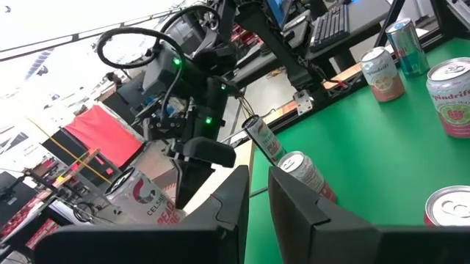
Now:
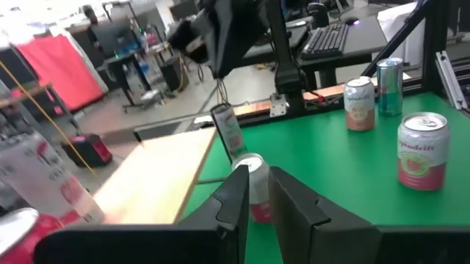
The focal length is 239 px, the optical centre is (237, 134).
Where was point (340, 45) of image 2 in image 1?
[345, 26]
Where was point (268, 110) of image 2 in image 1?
[295, 110]
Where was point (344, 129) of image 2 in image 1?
[374, 103]
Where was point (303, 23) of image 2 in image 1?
[303, 18]
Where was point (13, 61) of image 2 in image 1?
[65, 140]
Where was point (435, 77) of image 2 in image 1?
[454, 21]
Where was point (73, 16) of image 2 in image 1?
[99, 86]
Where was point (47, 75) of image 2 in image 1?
[93, 143]
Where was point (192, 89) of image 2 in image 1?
hidden
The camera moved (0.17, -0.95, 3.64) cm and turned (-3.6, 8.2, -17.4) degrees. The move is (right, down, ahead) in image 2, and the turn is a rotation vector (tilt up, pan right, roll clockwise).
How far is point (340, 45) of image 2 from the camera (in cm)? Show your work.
Match in image 1: (345, 26)
Lens distortion: small
Corrected for the turn = (345, 26) rotated by (3.6, -8.2, 17.4) degrees = (337, 46)
Disparity in x = 337 - 340 = -3 px, too small to triangulate
Depth ~ 95.6 cm
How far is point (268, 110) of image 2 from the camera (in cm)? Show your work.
Match in image 1: (295, 110)
Lens distortion: small
Corrected for the turn = (295, 110) rotated by (3.6, -8.2, 17.4) degrees = (267, 109)
Disparity in x = 267 - 268 = -1 px, too small to triangulate
Depth ~ 80.8 cm
